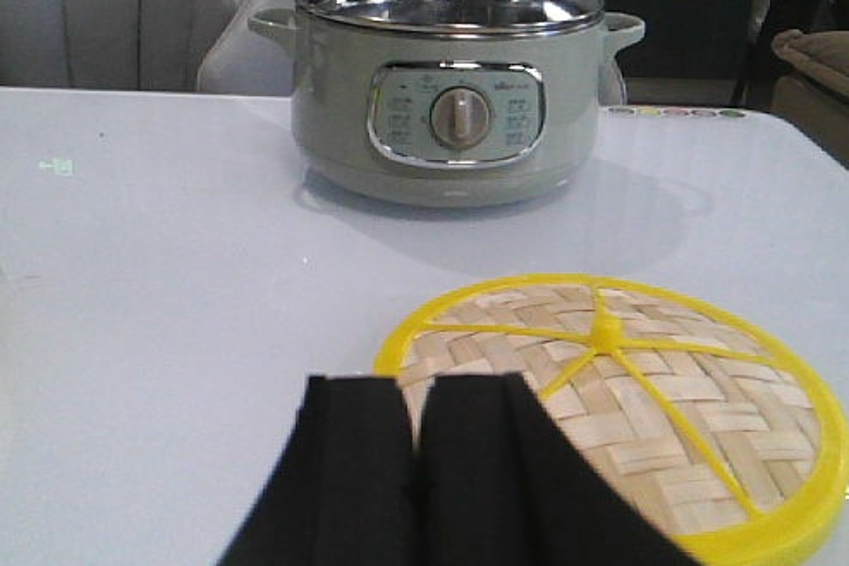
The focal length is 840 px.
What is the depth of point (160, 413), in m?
0.410
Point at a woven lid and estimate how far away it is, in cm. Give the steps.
Position in the image: (690, 408)
Edges: (438, 299), (842, 503)
Apparent size = √((842 - 438)² + (503 - 299)²) = 453 px
Real size ≈ 21.5 cm
Distance from the camera = focal length · real size / apparent size = 840 · 21.5 / 453 = 39.9 cm
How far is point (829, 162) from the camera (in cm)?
75.7
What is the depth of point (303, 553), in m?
0.079
